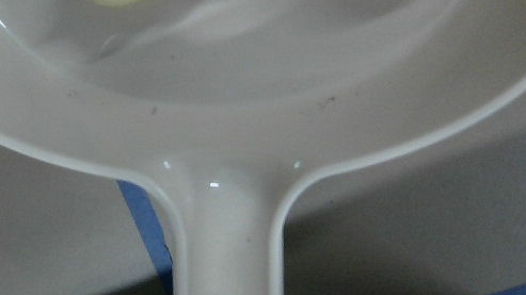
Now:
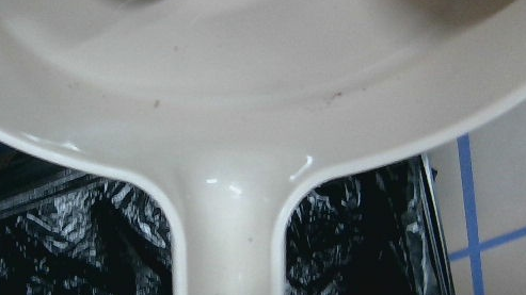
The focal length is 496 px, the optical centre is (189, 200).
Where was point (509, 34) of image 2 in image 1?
out of view
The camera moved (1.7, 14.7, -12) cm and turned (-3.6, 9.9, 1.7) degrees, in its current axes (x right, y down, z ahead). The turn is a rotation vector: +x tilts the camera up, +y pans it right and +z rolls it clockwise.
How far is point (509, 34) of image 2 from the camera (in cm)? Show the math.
Same point in image 1: out of view, so can't triangulate
Estimated depth ≈ 16.0 cm
